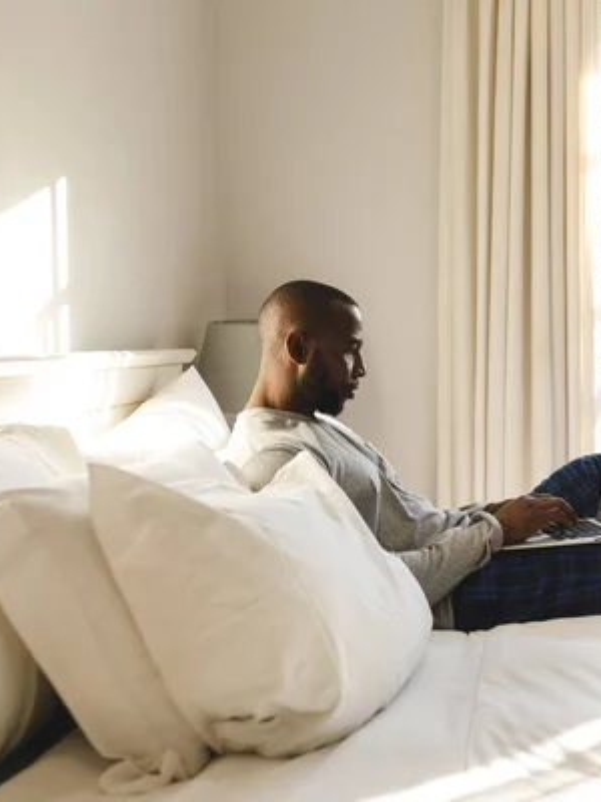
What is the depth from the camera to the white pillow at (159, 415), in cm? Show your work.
Edge pixels: (89, 457), (200, 374)
Physical span across the view ≈ 27.8 cm
Span in the image = sqrt((200 - 89)^2 + (457 - 374)^2) = 139 px
Focal length ≈ 1200 px
Depth = focal length * physical span / span in the image = 1200 * 27.8 / 139 = 240.0 cm
